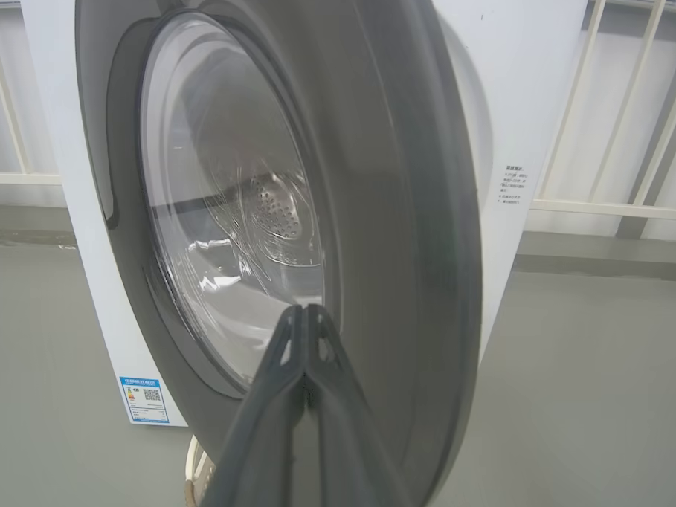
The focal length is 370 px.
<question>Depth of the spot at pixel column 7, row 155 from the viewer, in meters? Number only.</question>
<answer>1.138</answer>
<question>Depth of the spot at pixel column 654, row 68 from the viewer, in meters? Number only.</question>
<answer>1.204</answer>
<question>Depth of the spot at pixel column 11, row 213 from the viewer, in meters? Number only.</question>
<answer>1.266</answer>
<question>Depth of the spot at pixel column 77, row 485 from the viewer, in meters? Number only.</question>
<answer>0.527</answer>
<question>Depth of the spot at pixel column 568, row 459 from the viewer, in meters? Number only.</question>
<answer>0.649</answer>
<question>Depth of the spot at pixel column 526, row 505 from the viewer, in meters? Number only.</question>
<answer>0.570</answer>
